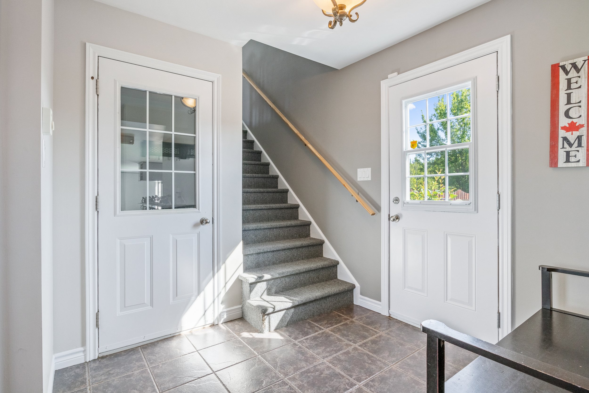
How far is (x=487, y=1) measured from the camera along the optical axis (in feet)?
6.70

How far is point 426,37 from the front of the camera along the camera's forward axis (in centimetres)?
241

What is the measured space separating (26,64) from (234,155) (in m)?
1.48

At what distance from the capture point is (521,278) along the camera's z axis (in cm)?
194

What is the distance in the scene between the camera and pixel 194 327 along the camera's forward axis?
245 cm

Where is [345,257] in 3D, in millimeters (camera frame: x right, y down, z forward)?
(525, 618, 3123)

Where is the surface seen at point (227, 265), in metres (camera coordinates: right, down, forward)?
(-0.57, 0.59, 2.60)

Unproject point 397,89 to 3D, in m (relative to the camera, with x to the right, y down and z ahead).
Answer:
(0.87, -0.91, 2.60)

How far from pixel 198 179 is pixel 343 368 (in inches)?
67.3

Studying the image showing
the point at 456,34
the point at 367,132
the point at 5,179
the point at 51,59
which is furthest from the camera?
the point at 367,132

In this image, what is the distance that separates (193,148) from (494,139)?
86.0 inches

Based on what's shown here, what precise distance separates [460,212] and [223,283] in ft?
6.38

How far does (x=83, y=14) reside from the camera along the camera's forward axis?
200 centimetres

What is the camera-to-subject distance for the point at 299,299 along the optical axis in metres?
2.58

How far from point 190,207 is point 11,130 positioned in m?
1.24

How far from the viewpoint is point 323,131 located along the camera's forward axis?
337 cm

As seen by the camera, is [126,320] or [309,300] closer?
[126,320]

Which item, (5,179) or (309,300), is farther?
(309,300)

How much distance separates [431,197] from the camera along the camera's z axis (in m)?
2.40

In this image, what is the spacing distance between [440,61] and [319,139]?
1439 millimetres

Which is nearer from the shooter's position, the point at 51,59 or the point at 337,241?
the point at 51,59

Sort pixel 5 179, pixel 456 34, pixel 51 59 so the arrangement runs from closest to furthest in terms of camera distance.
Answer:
pixel 5 179, pixel 51 59, pixel 456 34

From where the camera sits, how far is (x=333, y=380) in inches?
70.3
